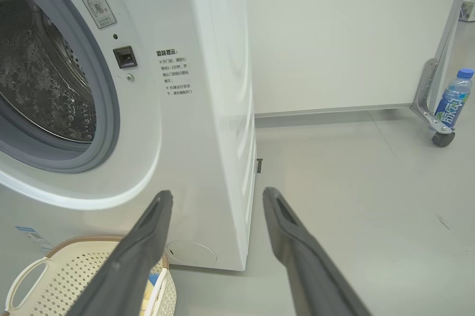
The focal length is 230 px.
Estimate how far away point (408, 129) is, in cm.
78.4
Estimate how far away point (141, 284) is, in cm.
7.3
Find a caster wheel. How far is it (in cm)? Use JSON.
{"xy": [442, 139], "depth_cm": 67.7}
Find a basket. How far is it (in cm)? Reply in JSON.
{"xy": [73, 261], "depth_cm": 52.4}
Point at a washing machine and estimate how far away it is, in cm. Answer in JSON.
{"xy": [87, 108], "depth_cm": 55.4}
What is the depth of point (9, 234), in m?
0.72
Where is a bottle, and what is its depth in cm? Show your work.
Location: (457, 93)
Opposite edges: (444, 91), (465, 100)
Size in pixels = √((465 - 444)² + (100 - 91)²) = 23 px
Physical size ≈ 6.3 cm
Distance = focal length × physical size / size in pixels = 230 × 6.3 / 23 = 63.0 cm
